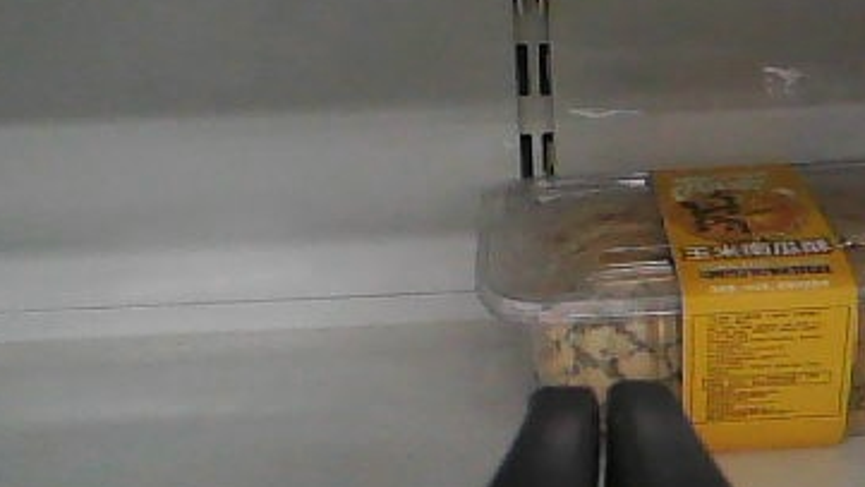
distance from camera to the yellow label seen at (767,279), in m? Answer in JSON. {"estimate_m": 0.491}
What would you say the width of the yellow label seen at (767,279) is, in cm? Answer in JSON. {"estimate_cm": 7.1}
